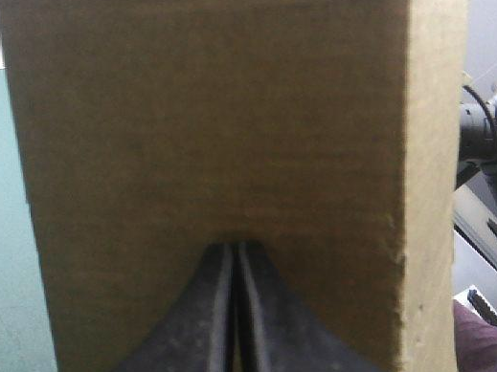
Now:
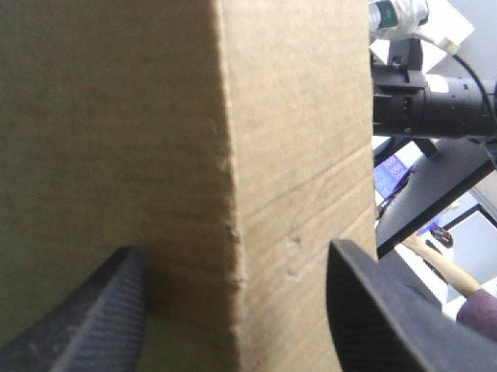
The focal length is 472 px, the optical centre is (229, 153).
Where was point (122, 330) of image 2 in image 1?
on the gripper
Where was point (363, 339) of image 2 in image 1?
on the gripper
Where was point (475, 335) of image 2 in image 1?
on the gripper
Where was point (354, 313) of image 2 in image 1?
on the gripper
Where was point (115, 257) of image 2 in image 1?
on the gripper
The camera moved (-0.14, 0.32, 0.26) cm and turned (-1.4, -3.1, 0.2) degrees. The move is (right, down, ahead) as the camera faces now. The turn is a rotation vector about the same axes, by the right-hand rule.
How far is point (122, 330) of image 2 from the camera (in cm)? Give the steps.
Same point in image 1: it moves with the camera, so can't triangulate
Depth ≈ 9.8 cm
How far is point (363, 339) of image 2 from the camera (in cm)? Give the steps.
Same point in image 1: it moves with the camera, so can't triangulate
Depth ≈ 9.3 cm
